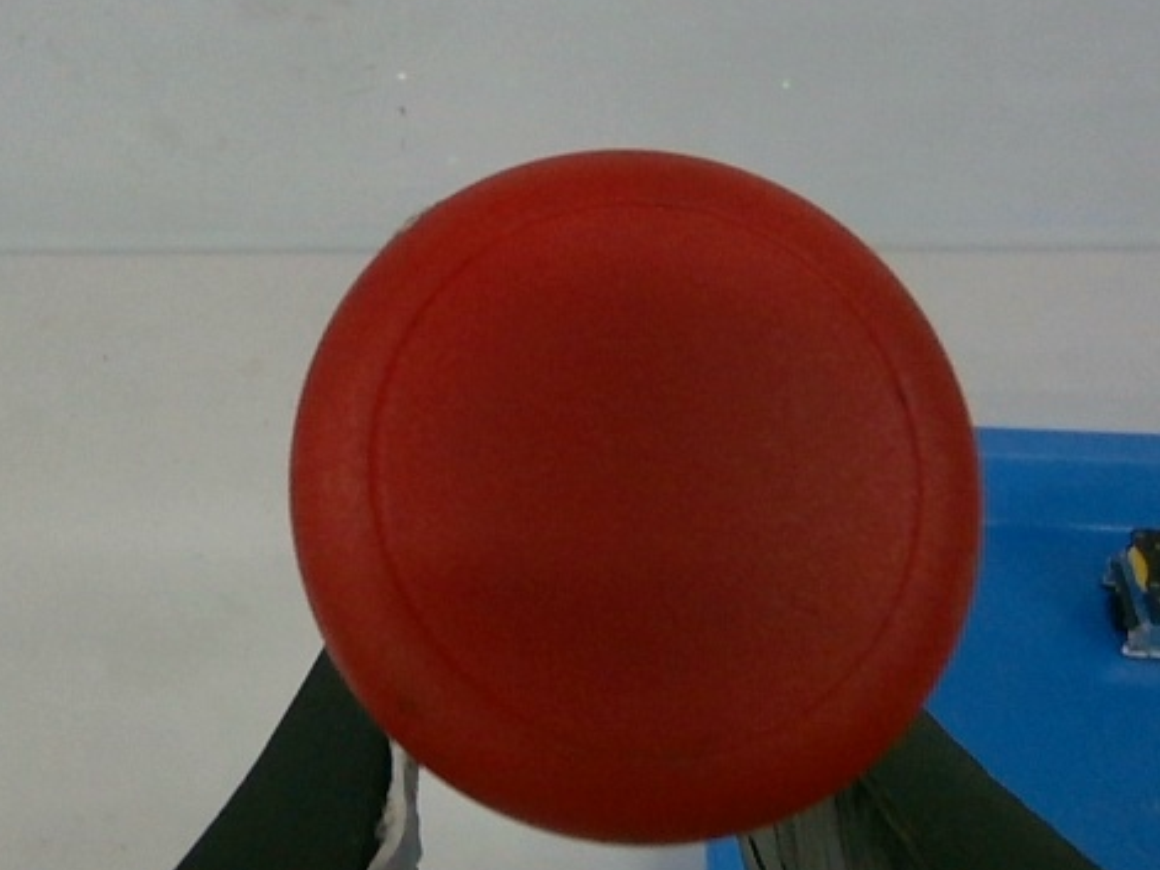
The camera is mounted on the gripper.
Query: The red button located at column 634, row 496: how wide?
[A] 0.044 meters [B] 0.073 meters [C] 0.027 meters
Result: A
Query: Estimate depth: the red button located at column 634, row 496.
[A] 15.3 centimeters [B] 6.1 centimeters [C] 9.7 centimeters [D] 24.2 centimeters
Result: B
